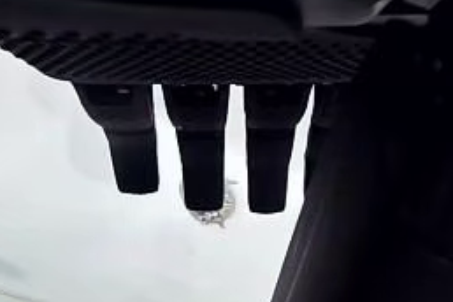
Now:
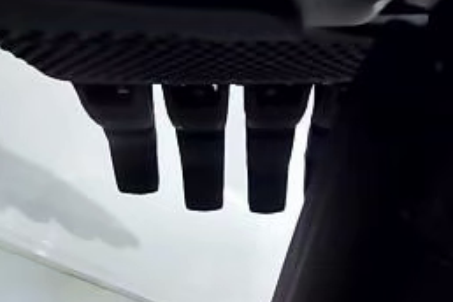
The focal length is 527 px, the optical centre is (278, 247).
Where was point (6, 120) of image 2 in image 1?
out of view
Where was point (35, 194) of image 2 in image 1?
out of view
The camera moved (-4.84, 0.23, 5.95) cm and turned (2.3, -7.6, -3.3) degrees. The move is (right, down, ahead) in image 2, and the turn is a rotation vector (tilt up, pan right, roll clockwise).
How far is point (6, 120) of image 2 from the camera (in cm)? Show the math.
Same point in image 1: out of view, so can't triangulate
Estimated depth ≈ 20.1 cm
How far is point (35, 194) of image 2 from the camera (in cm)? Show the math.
Same point in image 1: out of view, so can't triangulate
Estimated depth ≈ 20.4 cm
